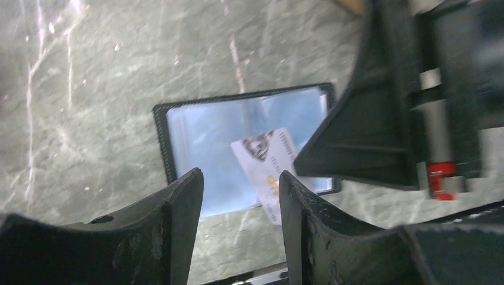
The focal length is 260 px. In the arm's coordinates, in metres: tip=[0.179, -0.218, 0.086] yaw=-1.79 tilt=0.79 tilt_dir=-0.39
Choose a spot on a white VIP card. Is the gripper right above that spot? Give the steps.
White VIP card: pixel (265, 151)
Going straight down, the gripper lands at: (231, 156)
Error right in the image ≈ 0.027 m
Error up in the image ≈ 0.005 m
Image right, in the arm's axes = (cos(yaw), sin(yaw)) = (cos(-1.79), sin(-1.79)) = (-0.217, -0.976)
Image up, in the arm's axes = (-sin(yaw), cos(yaw)) = (0.976, -0.217)
Move = error right · image right + error up · image up = 0.027 · (-0.217, -0.976) + 0.005 · (0.976, -0.217) = (-0.001, -0.027) m
Target = tip + move = (0.179, -0.218) + (-0.001, -0.027) = (0.178, -0.245) m
Distance to move = √((-0.001)² + (-0.027)²) = 0.027 m
Lined up (within 0.02 m)? 0.027 ≥ 0.02, so no
